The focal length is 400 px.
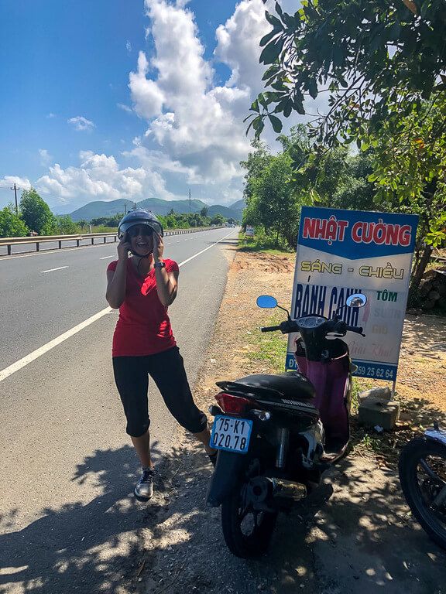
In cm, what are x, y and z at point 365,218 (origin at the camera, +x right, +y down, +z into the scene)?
(140, -77, 388)

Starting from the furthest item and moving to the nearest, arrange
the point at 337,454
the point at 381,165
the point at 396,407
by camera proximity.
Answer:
1. the point at 381,165
2. the point at 396,407
3. the point at 337,454

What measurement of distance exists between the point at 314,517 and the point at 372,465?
0.89 m

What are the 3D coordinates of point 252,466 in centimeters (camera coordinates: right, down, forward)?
(17, 95, 222)

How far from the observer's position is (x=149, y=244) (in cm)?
281

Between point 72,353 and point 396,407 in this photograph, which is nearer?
point 396,407

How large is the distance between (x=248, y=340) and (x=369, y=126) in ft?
12.2

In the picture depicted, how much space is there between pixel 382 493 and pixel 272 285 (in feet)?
33.5

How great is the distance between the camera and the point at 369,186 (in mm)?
21312

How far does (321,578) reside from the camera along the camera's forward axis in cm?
213

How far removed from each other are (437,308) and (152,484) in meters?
8.59

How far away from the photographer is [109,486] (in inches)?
114

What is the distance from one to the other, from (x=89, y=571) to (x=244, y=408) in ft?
3.99

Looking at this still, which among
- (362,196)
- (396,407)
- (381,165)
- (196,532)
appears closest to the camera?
(196,532)

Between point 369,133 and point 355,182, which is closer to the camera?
point 369,133

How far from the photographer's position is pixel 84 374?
4848 mm

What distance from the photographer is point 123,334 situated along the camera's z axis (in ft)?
9.06

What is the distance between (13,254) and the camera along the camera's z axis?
67.1 feet

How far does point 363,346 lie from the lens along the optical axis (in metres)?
4.14

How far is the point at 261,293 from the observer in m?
11.5

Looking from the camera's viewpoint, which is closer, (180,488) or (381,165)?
(180,488)

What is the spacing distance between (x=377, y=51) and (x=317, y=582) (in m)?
3.40

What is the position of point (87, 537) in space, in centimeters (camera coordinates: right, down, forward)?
(-82, 146, 240)
